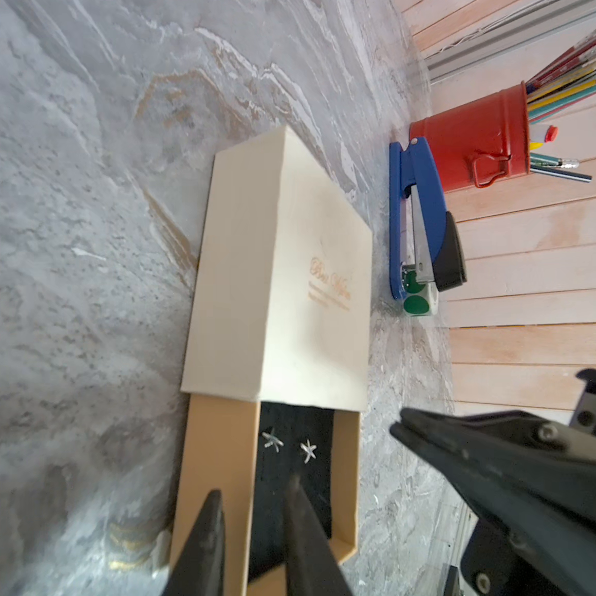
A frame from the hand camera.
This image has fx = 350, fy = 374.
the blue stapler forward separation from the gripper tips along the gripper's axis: 25 cm
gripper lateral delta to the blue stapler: 16 cm right
